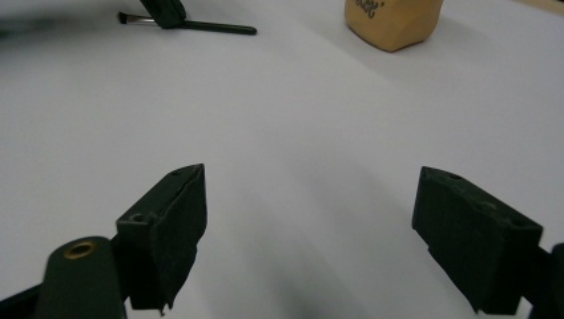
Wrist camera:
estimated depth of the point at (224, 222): 158 mm
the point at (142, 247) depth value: 65 mm
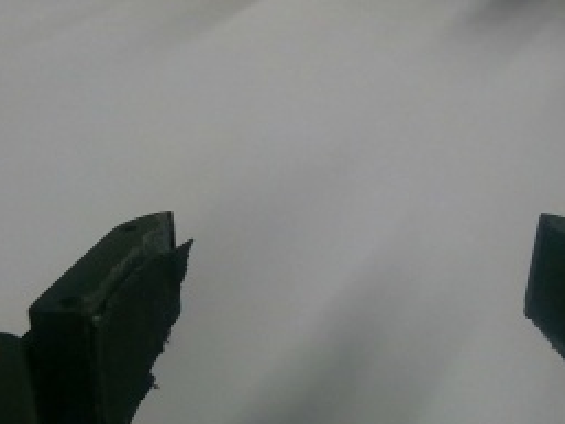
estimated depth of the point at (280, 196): 206 mm
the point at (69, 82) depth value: 239 mm
